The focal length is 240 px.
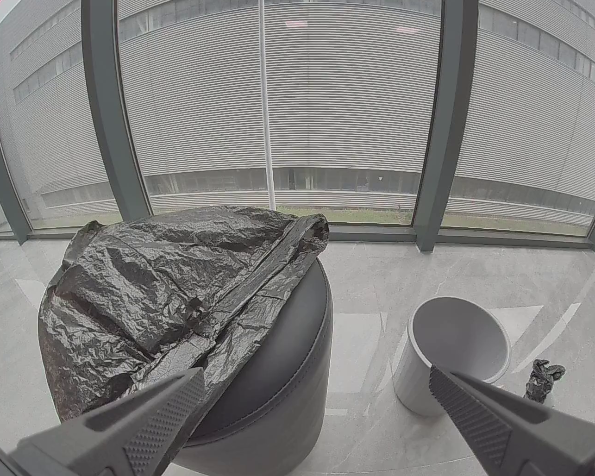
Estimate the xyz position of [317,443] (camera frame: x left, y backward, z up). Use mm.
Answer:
(-39, -431, -463)

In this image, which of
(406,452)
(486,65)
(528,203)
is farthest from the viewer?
(528,203)

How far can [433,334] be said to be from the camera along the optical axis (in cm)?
52.3

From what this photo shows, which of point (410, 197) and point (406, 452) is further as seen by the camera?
point (410, 197)

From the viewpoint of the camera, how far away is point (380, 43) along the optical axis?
2.415ft

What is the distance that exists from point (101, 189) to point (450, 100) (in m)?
1.735

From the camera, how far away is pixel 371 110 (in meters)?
0.884

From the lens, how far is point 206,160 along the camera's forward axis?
1057mm

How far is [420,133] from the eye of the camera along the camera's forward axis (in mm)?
907

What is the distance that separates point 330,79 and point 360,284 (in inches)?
31.61

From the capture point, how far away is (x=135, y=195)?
110.6 centimetres

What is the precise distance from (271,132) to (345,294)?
28.35 inches

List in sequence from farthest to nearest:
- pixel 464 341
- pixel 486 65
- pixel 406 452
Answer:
1. pixel 486 65
2. pixel 464 341
3. pixel 406 452

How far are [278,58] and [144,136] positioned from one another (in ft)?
2.334

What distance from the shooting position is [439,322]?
0.507 meters

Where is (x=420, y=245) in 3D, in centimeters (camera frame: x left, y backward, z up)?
(-57.8, -104.5, -3.2)

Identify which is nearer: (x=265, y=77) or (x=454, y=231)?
(x=265, y=77)

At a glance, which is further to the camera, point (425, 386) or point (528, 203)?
point (528, 203)

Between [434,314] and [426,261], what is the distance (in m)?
0.542

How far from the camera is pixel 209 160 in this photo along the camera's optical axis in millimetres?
1056

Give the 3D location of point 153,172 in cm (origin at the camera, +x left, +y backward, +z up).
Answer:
(72.7, -110.1, 33.7)

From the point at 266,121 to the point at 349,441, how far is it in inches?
43.34

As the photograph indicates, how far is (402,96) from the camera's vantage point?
83.5 centimetres
